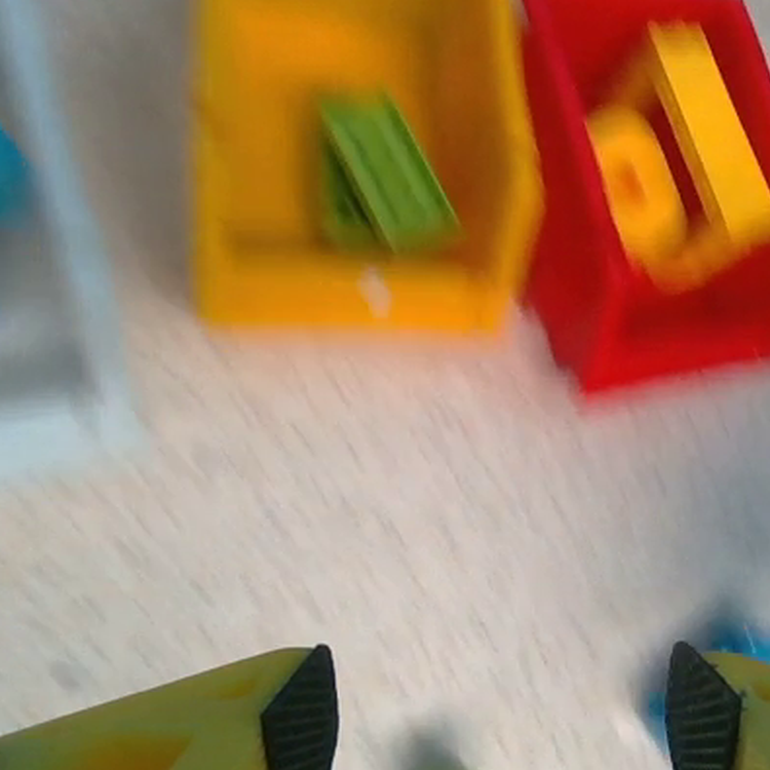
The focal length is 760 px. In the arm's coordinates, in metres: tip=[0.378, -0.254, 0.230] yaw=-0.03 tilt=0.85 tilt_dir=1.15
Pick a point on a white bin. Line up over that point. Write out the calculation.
White bin: at (59, 238)
Spot straight below the gripper: (276, 653)
Offset right in the image ~ -0.081 m
Offset up in the image ~ 0.115 m
Image right, in the arm's axes = (cos(yaw), sin(yaw)) = (cos(-0.03), sin(-0.03)) = (1.000, -0.030)
Image up, in the arm's axes = (-sin(yaw), cos(yaw)) = (0.030, 1.000)
Move = offset right * image right + offset up * image up = -0.081 * (1.000, -0.030) + 0.115 * (0.030, 1.000) = (-0.078, 0.117) m
New position = tip + move = (0.378, -0.254) + (-0.078, 0.117) = (0.300, -0.137) m
Length of the move = sqrt((-0.078)**2 + 0.117**2) = 0.141 m
Lined up before the move (within 0.02 m)? 0.141 >= 0.02, so no
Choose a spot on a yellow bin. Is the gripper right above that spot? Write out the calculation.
Yellow bin: at (242, 178)
Spot straight below the gripper: (276, 653)
Offset right in the image ~ -0.033 m
Offset up in the image ~ 0.191 m
Image right, in the arm's axes = (cos(yaw), sin(yaw)) = (cos(-0.03), sin(-0.03)) = (1.000, -0.030)
Image up, in the arm's axes = (-sin(yaw), cos(yaw)) = (0.030, 1.000)
Move = offset right * image right + offset up * image up = -0.033 * (1.000, -0.030) + 0.191 * (0.030, 1.000) = (-0.027, 0.192) m
New position = tip + move = (0.378, -0.254) + (-0.027, 0.192) = (0.351, -0.062) m
Length of the move = sqrt((-0.027)**2 + 0.192**2) = 0.194 m
Lined up (within 0.02 m)? 0.194 >= 0.02, so no
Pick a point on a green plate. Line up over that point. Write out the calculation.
Green plate: at (383, 168)
Spot straight below the gripper: (276, 653)
Offset right in the image ~ 0.020 m
Offset up in the image ~ 0.191 m
Image right, in the arm's axes = (cos(yaw), sin(yaw)) = (cos(-0.03), sin(-0.03)) = (1.000, -0.030)
Image up, in the arm's axes = (-sin(yaw), cos(yaw)) = (0.030, 1.000)
Move = offset right * image right + offset up * image up = 0.020 * (1.000, -0.030) + 0.191 * (0.030, 1.000) = (0.026, 0.190) m
New position = tip + move = (0.378, -0.254) + (0.026, 0.190) = (0.404, -0.064) m
Length of the move = sqrt(0.026**2 + 0.190**2) = 0.192 m
Lined up before the move (within 0.02 m)? 0.192 >= 0.02, so no
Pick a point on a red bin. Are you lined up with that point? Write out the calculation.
Red bin: at (687, 334)
Spot straight below the gripper: (276, 653)
Offset right in the image ~ 0.159 m
Offset up in the image ~ 0.137 m
Image right, in the arm's axes = (cos(yaw), sin(yaw)) = (cos(-0.03), sin(-0.03)) = (1.000, -0.030)
Image up, in the arm's axes = (-sin(yaw), cos(yaw)) = (0.030, 1.000)
Move = offset right * image right + offset up * image up = 0.159 * (1.000, -0.030) + 0.137 * (0.030, 1.000) = (0.163, 0.132) m
New position = tip + move = (0.378, -0.254) + (0.163, 0.132) = (0.541, -0.122) m
Length of the move = sqrt(0.163**2 + 0.132**2) = 0.210 m
Lined up (within 0.02 m)? 0.210 >= 0.02, so no
